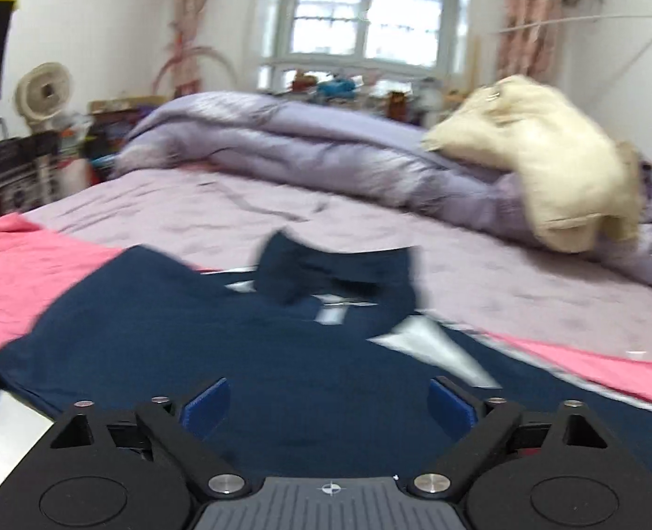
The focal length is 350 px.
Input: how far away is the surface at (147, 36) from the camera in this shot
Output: The camera is 1.82 metres from the surface at (147, 36).
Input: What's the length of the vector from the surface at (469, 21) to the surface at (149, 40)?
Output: About 2.07 metres apart.
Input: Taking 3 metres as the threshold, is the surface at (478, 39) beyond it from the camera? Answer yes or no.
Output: No.
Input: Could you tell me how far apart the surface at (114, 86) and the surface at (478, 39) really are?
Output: They're about 2.37 metres apart.
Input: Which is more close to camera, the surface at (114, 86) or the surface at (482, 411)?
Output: The surface at (482, 411), I think.
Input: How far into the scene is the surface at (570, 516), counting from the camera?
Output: Looks like 0.04 metres.
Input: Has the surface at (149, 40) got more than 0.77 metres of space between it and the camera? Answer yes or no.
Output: Yes.
